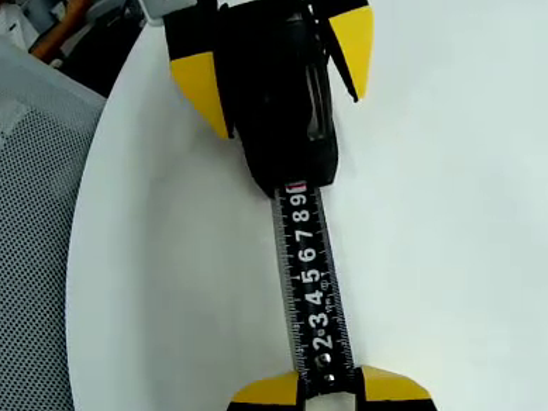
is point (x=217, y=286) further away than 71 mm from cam Yes.
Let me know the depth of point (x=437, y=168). 147 mm.
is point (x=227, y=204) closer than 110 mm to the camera No.
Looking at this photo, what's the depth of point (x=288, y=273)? 130 mm.
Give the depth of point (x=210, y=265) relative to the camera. 154 mm.
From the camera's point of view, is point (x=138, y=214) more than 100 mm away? Yes.
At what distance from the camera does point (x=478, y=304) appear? 111 mm.
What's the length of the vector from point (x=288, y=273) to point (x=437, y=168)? 101 mm.
